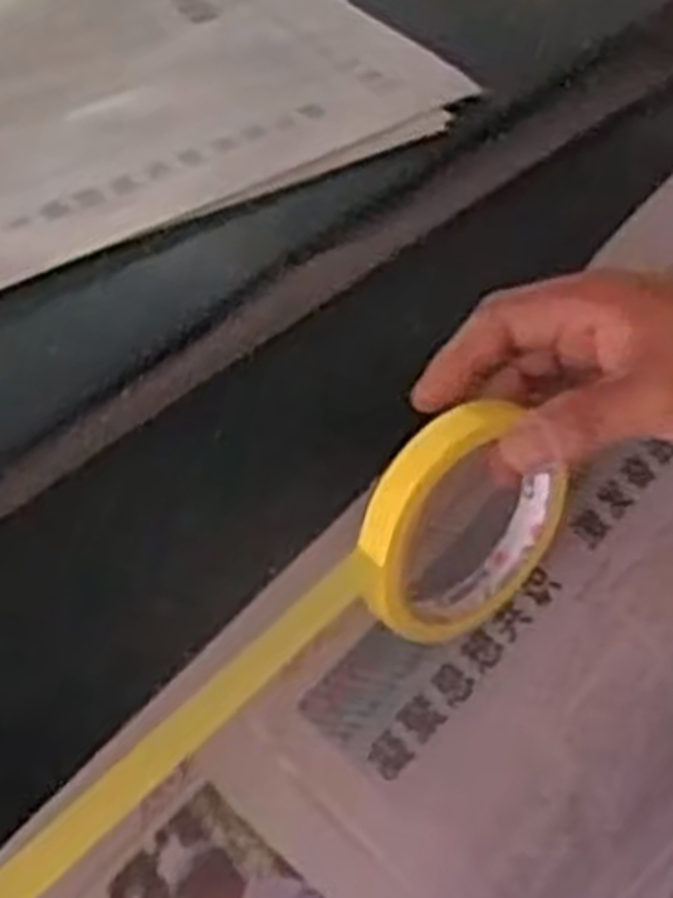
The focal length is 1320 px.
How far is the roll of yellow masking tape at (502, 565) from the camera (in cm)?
49.4
